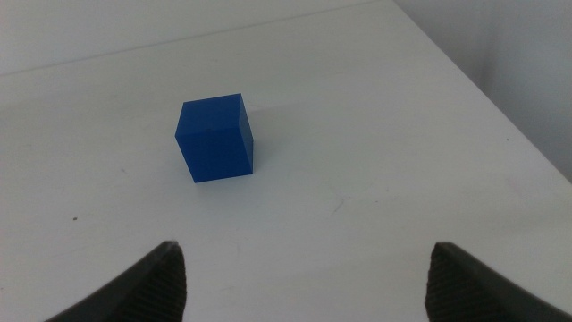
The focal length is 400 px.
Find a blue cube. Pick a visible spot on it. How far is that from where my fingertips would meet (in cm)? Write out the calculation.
Where the fingertips would meet: pixel (305, 272), depth: about 11.9 cm
Blue cube: pixel (214, 139), depth: about 31.5 cm
Ahead = object depth - fingertip depth = 31.5 - 11.9 = 19.6 cm
Right of the fingertips: about -5.8 cm
Down from the fingertips: about -5.1 cm
Straight-line distance = sqrt(ahead^2 + right^2 + down^2) = sqrt(19.6^2 + (-5.8)^2 + (-5.1)^2) = 21.1 cm
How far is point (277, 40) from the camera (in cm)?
55.6
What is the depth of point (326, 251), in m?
0.270
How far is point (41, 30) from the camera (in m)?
0.584
